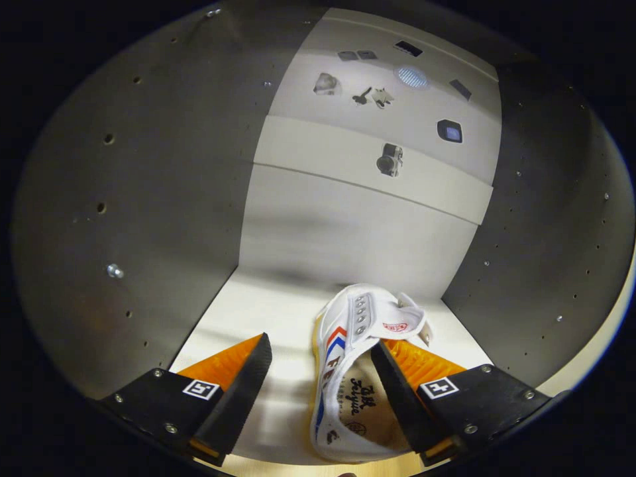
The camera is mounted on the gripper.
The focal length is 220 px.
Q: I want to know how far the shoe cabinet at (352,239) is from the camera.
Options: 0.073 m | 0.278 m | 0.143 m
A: 0.278 m
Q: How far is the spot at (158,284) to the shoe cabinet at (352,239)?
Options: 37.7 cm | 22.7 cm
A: 22.7 cm
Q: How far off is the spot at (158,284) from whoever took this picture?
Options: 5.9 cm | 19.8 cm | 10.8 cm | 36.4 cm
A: 10.8 cm
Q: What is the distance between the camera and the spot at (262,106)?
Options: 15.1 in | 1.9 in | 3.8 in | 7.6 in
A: 7.6 in
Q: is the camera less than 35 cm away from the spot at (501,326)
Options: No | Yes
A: Yes
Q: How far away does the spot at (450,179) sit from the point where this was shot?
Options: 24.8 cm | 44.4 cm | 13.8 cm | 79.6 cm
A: 24.8 cm
